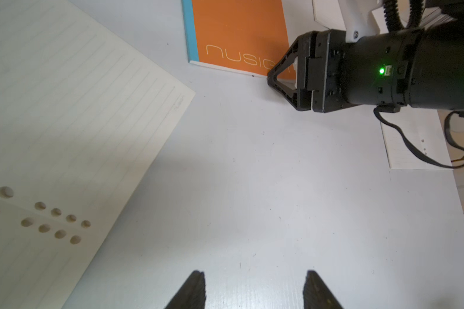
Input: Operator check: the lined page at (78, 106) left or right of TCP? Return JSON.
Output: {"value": "left"}
